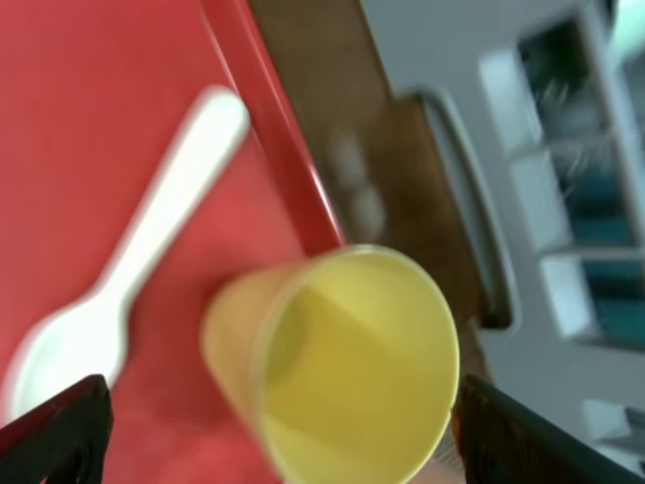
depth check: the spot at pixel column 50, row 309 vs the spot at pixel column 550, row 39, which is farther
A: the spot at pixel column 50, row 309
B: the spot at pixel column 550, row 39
B: the spot at pixel column 550, row 39
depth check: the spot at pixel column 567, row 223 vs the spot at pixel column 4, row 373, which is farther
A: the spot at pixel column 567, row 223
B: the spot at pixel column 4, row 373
A: the spot at pixel column 567, row 223
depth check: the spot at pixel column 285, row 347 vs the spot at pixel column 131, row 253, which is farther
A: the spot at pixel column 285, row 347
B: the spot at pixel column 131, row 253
A: the spot at pixel column 285, row 347
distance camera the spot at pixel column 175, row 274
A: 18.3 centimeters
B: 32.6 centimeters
A: 18.3 centimeters
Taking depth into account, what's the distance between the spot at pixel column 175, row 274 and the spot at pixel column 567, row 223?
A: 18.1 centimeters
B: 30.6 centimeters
A: 18.1 centimeters
